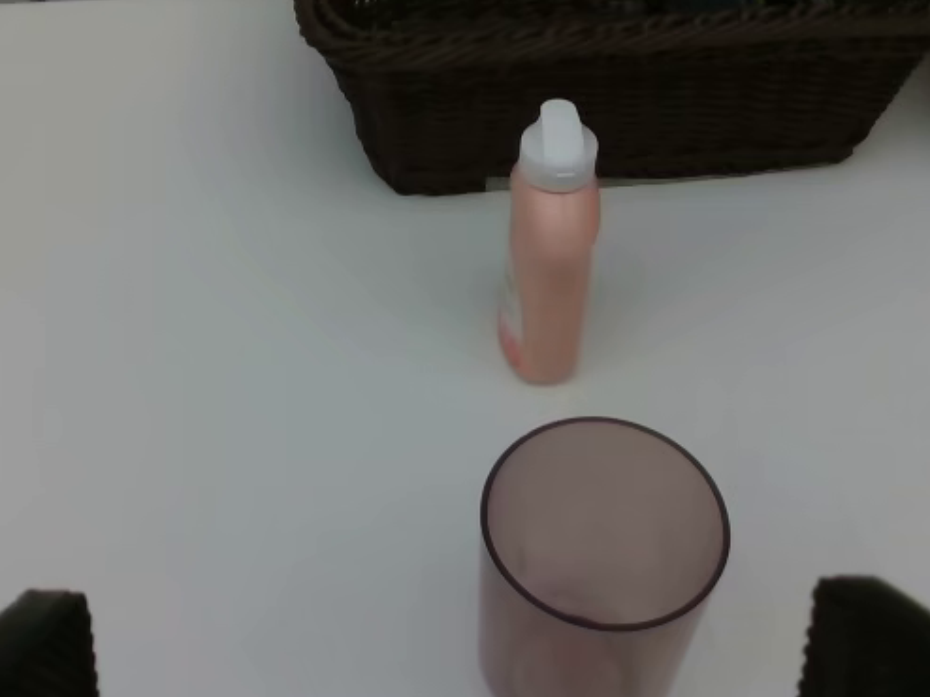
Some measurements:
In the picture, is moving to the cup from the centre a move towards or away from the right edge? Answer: towards
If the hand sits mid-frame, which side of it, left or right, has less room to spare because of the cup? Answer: right
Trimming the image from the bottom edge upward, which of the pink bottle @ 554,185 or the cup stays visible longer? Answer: the pink bottle
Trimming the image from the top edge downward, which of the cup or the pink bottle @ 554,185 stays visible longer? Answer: the cup
